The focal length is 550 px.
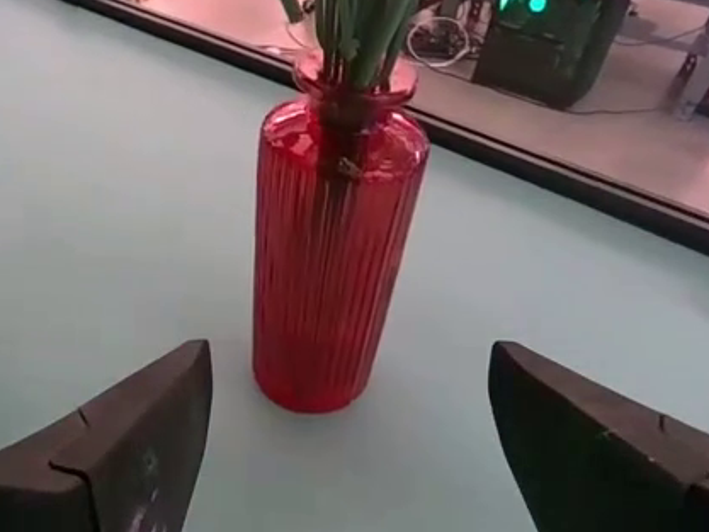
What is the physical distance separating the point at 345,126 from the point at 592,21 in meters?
2.495

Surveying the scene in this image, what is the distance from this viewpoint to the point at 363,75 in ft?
0.441

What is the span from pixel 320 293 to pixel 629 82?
9.937 feet

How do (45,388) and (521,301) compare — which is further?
(521,301)

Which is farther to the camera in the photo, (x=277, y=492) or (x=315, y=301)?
(x=277, y=492)

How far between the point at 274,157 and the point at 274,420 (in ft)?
0.367

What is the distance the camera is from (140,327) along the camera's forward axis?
238mm

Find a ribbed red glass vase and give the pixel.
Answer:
(330, 255)

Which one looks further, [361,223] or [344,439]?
[344,439]

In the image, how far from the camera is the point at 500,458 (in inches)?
8.53

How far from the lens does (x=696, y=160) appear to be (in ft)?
7.470

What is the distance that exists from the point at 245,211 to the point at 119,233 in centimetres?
7.0

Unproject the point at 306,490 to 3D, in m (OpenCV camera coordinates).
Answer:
(-0.017, 0.081, 0.195)

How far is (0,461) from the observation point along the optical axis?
0.056m

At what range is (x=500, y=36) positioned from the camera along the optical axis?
7.893 ft

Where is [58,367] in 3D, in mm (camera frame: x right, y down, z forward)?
(-123, 43, 216)

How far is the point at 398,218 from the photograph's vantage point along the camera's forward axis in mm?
162

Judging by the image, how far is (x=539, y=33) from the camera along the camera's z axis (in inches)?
92.38
